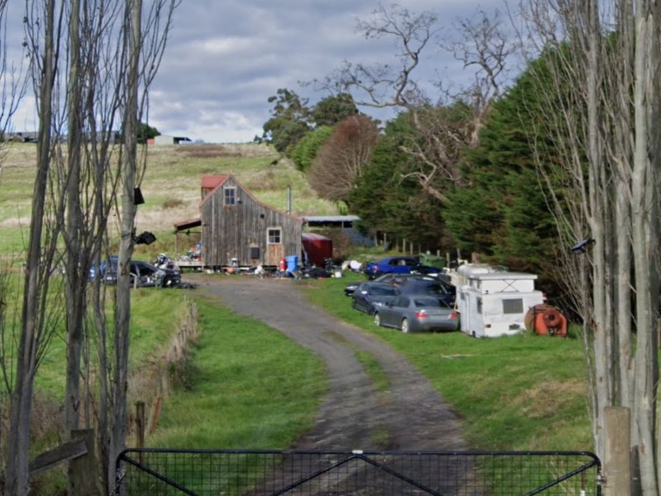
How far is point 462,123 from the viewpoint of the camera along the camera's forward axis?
152 feet

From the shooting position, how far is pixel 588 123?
1036 centimetres

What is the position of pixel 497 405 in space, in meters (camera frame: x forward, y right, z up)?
(19.55, 3.50, -3.30)

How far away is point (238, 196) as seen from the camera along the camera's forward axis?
56.5m

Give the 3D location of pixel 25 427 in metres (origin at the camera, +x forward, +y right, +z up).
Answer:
(6.61, -2.11, -1.24)

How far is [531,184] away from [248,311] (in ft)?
42.6

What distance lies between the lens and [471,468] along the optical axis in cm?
1282

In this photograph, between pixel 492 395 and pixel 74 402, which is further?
pixel 492 395

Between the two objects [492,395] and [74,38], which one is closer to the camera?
[74,38]

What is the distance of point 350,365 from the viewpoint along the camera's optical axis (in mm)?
26906

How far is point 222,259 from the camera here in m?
57.0

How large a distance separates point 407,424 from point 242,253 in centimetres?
3924

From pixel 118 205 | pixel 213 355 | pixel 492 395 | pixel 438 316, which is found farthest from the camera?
pixel 438 316

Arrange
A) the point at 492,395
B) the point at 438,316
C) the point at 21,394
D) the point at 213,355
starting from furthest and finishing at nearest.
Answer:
the point at 438,316, the point at 213,355, the point at 492,395, the point at 21,394

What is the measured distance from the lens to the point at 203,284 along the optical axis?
49.8m

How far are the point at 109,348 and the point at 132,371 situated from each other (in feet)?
40.6

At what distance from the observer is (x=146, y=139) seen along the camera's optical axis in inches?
395

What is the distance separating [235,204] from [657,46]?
159 ft

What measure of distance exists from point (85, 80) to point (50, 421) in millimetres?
9323

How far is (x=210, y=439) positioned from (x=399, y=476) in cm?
860

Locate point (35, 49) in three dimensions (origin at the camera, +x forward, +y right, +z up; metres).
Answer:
(7.52, -2.32, 1.56)

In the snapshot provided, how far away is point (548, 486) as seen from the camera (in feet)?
25.2
